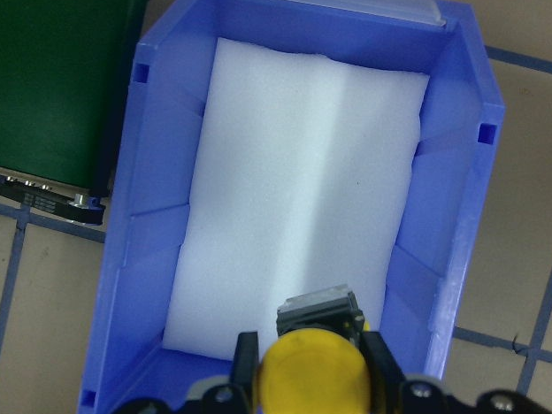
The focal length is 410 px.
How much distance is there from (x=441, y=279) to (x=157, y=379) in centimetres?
20.4

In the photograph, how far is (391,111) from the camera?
304mm

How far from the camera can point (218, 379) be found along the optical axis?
0.392 feet

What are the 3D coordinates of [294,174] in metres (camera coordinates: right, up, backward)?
(0.014, 0.025, -0.313)

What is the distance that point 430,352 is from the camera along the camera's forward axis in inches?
8.43

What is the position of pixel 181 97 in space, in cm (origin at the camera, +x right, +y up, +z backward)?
(-6.1, 7.1, -26.7)

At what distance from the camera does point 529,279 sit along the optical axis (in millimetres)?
337

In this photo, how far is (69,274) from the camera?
0.374 meters

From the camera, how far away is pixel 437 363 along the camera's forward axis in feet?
0.705

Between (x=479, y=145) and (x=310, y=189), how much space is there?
0.134m

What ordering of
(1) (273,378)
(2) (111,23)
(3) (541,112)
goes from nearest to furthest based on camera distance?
(1) (273,378)
(2) (111,23)
(3) (541,112)

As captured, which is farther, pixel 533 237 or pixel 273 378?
pixel 533 237

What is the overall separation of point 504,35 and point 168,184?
0.956ft

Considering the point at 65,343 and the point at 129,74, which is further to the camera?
the point at 65,343

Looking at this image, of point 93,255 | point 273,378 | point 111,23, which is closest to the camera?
point 273,378

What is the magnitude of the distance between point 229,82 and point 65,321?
0.260 m

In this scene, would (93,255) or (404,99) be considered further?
(93,255)

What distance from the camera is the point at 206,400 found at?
11.0cm

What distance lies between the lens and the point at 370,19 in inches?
10.71

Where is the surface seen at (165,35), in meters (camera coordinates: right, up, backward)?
(-0.061, 0.095, -0.229)

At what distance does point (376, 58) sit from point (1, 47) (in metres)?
0.274

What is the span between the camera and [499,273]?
340mm

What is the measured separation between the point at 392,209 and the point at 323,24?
0.461 feet
